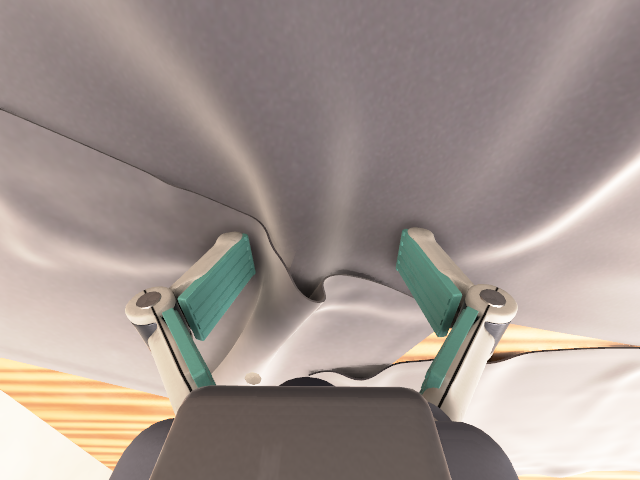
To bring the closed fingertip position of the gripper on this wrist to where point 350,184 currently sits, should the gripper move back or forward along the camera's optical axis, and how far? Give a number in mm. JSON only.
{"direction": "back", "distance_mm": 25}

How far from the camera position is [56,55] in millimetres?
92

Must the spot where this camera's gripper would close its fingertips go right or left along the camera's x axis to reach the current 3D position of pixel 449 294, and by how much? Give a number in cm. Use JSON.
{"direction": "right", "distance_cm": 4.5}

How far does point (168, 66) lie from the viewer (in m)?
0.085

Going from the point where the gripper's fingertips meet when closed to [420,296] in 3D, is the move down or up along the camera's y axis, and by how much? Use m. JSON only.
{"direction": "down", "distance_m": 0.020}

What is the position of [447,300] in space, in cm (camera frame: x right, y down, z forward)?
(4.5, 2.1, 9.5)

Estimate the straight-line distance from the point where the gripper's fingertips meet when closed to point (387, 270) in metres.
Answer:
0.038

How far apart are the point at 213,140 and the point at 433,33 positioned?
0.084 metres

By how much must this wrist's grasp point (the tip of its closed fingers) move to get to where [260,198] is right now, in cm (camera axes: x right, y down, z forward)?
(-2.5, -2.2, -2.6)

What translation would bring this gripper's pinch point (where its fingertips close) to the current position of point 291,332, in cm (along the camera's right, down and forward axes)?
(-1.4, 3.8, -1.2)

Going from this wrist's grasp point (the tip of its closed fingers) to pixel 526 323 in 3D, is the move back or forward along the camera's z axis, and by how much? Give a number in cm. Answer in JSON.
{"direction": "forward", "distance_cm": 3.2}

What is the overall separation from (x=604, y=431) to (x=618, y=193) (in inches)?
11.13

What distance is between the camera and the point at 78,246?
132 millimetres

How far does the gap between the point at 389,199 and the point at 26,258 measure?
0.618 feet

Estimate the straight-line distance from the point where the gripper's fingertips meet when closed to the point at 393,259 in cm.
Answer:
3.8

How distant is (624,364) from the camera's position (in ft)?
0.630

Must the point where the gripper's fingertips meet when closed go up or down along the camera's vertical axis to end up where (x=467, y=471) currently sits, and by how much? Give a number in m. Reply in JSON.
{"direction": "down", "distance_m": 0.032}

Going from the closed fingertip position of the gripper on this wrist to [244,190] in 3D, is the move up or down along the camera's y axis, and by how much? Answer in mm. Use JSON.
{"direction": "up", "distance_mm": 26}

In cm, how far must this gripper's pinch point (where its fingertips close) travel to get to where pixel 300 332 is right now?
6.5

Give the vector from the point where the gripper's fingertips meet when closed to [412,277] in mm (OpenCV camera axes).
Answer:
(41, 12, -15)
